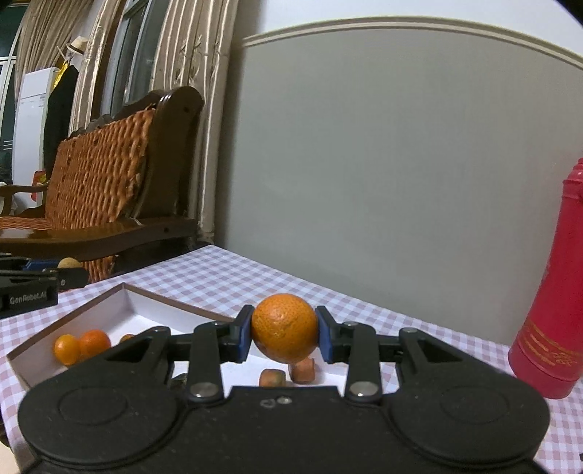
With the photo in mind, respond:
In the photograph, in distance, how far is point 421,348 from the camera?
0.080 m

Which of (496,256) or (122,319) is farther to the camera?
(496,256)

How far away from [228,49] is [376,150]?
1.494 feet

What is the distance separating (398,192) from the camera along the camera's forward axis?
44.6 cm

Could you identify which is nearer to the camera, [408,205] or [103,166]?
[408,205]

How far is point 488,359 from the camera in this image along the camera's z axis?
1.002ft

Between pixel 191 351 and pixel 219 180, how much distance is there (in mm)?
665

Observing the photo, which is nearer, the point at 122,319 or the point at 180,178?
the point at 122,319

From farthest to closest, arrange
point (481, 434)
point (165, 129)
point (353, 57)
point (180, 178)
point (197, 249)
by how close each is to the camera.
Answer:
point (197, 249) > point (180, 178) > point (165, 129) > point (353, 57) > point (481, 434)

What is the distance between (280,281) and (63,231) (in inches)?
17.85

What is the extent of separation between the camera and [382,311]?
0.441 meters

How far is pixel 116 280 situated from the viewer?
0.423 metres

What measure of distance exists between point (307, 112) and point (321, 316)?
1.646 feet

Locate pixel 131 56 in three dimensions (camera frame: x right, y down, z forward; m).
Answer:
(-1.062, -1.301, 1.272)

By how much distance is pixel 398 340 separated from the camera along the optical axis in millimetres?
90

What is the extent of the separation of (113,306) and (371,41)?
25.01 inches

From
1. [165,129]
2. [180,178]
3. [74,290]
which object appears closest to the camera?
[74,290]

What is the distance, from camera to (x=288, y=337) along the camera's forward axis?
0.115m

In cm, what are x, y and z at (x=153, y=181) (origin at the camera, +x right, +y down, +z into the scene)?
(-31.3, -15.4, 56.7)

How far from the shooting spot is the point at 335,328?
10.5cm

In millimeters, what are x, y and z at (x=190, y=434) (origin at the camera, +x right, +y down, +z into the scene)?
(-19, 36, 41)

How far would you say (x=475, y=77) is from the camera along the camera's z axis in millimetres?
314

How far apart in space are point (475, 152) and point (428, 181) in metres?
0.103
